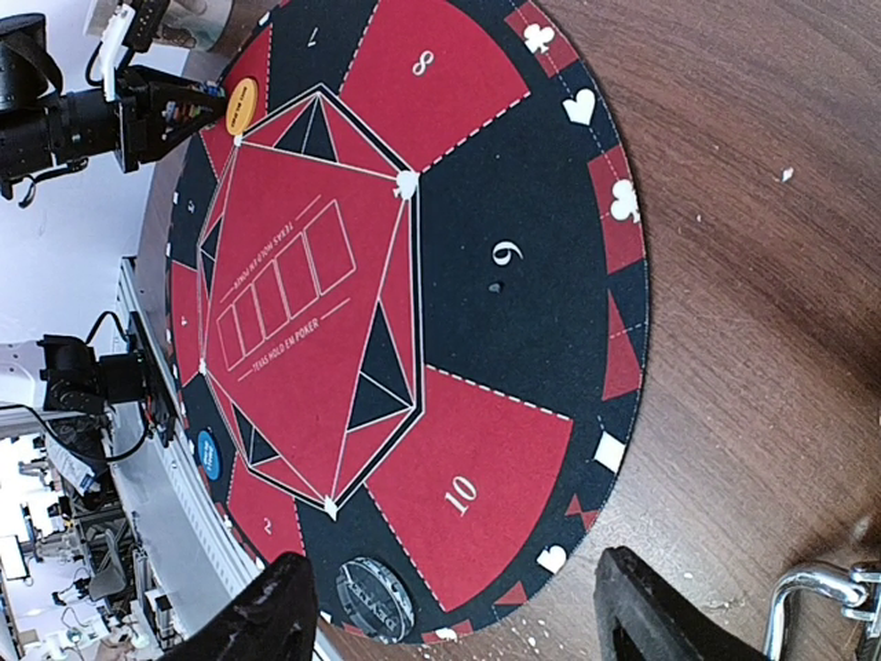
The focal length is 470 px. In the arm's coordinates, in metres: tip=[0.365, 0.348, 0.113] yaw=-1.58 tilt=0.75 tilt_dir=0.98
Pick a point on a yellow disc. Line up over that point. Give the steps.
Yellow disc: pixel (242, 102)
Going straight down, the gripper lands at: (607, 460)
Error right in the picture ≈ -0.275 m
Error up in the picture ≈ 0.235 m
Picture right, in the arm's axes = (cos(yaw), sin(yaw)) = (cos(-1.58), sin(-1.58)) = (-0.009, -1.000)
Picture up, in the arm's axes = (-sin(yaw), cos(yaw)) = (1.000, -0.009)
Move = error right * picture right + error up * picture up = -0.275 * (-0.009, -1.000) + 0.235 * (1.000, -0.009) = (0.237, 0.273) m
New position = tip + move = (0.365, 0.348) + (0.237, 0.273) = (0.602, 0.621) m
Length of the move = sqrt(0.237^2 + 0.273^2) = 0.362 m
Already lined up (within 0.02 m)? 0.362 >= 0.02, so no
